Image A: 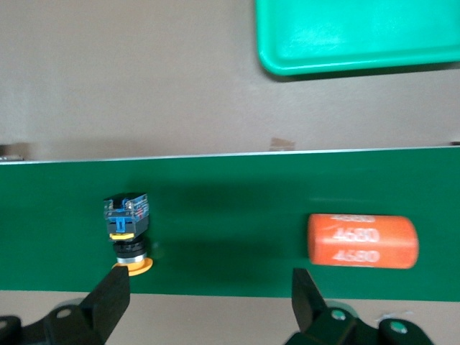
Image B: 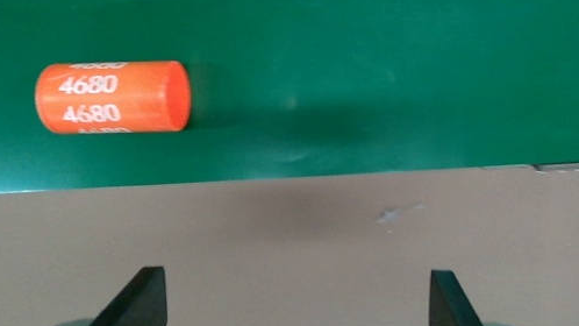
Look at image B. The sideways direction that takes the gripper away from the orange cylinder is right.
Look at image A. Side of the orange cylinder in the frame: right.
